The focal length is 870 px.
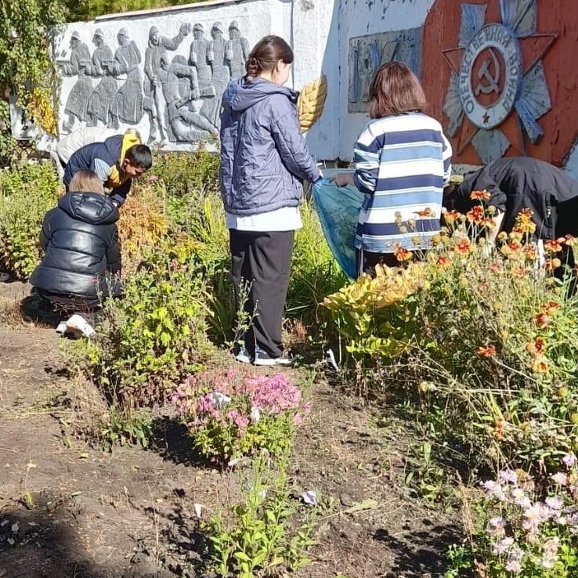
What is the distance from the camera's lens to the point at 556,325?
3609 mm

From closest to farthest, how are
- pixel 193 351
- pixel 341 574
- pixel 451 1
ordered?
pixel 341 574, pixel 193 351, pixel 451 1

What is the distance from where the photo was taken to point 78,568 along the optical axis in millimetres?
2990

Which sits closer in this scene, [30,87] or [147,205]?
[147,205]

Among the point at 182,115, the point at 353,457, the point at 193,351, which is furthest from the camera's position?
the point at 182,115

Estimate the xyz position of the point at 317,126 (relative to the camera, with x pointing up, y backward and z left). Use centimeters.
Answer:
(184, -980, -32)

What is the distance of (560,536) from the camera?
8.82 feet

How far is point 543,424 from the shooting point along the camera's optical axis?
10.5 ft

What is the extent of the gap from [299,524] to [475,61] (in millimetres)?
5173

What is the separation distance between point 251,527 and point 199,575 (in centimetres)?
28

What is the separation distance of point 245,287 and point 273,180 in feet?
2.22

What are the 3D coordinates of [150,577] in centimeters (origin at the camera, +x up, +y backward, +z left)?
(-99, -294, 47)

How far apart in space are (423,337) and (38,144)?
10742mm

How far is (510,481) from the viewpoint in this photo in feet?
9.06

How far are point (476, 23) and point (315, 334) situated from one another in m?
3.56

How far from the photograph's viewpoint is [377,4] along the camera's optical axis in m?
8.68

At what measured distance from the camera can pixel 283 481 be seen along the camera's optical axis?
3.12 meters

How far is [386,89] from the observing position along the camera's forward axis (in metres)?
4.56

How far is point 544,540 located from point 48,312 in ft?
14.3

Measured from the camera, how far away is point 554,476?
8.89ft

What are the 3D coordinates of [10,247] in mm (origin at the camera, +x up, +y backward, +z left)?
(355, -7196, 2361)

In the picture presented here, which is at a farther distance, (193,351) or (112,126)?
(112,126)

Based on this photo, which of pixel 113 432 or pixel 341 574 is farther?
pixel 113 432
